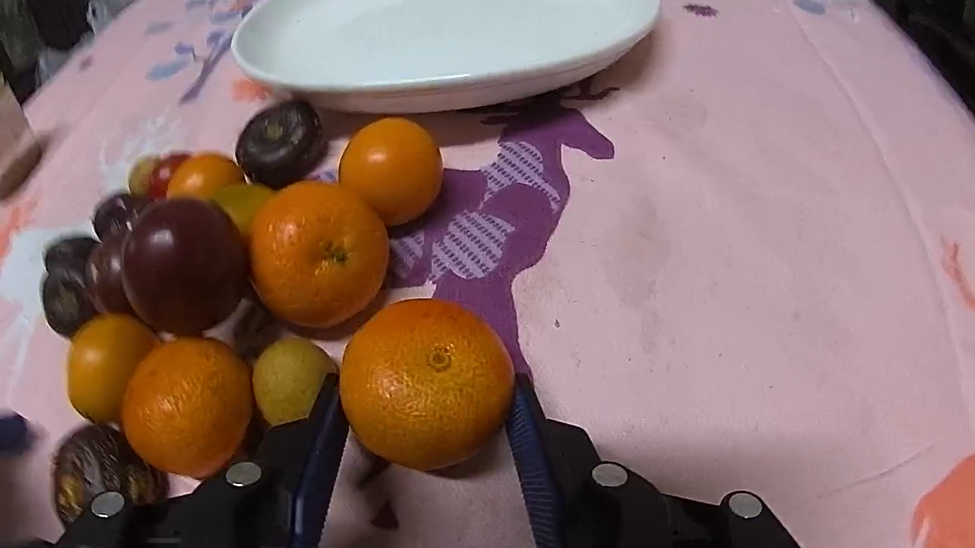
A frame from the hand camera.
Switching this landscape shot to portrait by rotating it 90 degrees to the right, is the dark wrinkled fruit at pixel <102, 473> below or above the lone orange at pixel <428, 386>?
above

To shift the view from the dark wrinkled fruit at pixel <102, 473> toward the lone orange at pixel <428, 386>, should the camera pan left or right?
right

